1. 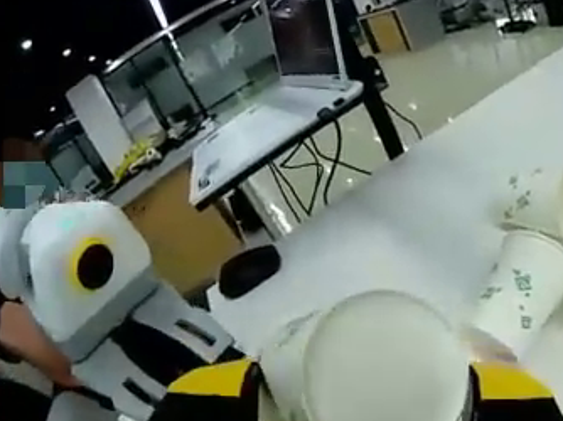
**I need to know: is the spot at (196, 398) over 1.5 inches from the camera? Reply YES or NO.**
YES

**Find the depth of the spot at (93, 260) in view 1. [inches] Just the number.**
6.0

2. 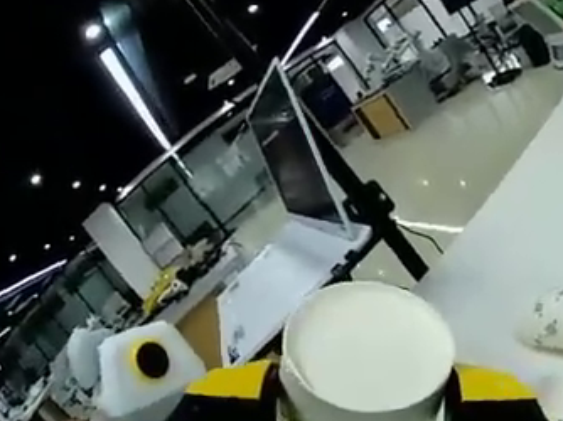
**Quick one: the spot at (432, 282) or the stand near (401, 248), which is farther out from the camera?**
stand near (401, 248)

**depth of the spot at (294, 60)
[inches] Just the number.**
209.1

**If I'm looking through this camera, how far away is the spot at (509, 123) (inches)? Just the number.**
94.9

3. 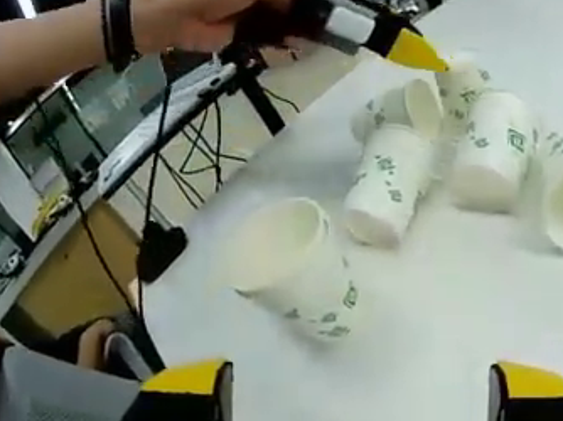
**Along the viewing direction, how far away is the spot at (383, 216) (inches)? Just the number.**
10.0

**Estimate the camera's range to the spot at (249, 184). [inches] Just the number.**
21.2

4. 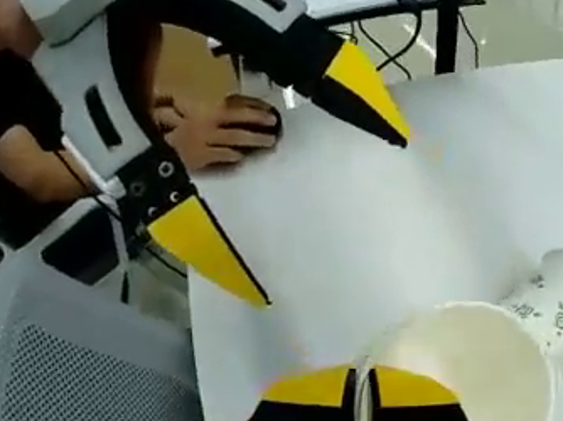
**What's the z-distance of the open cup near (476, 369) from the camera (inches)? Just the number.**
4.1

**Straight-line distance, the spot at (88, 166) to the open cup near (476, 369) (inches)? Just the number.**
6.1

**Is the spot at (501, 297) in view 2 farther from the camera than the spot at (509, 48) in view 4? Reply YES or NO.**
NO

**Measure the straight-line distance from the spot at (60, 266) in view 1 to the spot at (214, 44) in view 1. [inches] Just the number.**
231.3

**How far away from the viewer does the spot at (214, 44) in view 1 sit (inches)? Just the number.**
206.9

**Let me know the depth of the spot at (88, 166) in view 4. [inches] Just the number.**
4.4

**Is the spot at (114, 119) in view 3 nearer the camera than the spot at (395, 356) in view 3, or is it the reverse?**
spot at (395, 356) in view 3

